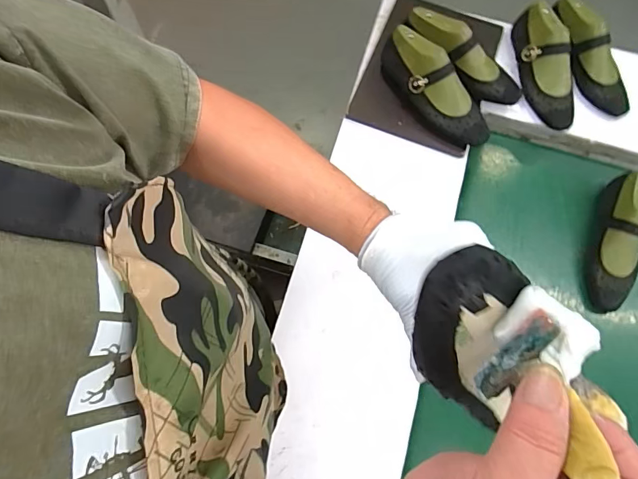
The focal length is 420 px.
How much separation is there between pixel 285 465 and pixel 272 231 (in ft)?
2.644

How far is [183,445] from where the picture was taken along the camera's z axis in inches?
9.19

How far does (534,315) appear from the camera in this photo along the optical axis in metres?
0.213

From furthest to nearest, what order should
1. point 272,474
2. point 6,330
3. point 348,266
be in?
1. point 348,266
2. point 272,474
3. point 6,330

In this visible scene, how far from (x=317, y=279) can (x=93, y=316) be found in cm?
52.8

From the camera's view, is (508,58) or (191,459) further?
(508,58)

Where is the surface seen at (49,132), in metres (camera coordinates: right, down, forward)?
(-0.135, -0.053, 0.206)

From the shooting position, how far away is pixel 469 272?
0.684 ft

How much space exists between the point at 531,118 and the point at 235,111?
680mm

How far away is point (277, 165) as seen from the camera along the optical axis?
0.371 meters

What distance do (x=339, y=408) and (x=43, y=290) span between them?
533 millimetres

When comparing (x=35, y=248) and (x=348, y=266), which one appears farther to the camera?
(x=348, y=266)

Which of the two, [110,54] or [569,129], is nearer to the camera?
[110,54]

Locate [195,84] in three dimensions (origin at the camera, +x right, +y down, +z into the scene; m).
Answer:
(-0.109, -0.137, 0.366)

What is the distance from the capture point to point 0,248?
6.53 inches

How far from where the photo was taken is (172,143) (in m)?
0.354

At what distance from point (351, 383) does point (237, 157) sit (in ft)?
1.388

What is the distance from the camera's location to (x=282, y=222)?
132.4cm

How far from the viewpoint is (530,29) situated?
33.11 inches

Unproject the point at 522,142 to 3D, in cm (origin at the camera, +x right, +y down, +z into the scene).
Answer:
(43.2, -20.5, 89.0)

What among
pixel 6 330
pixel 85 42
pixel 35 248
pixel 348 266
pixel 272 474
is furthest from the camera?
pixel 348 266

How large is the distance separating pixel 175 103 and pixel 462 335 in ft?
0.930

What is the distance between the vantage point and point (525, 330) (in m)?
0.216
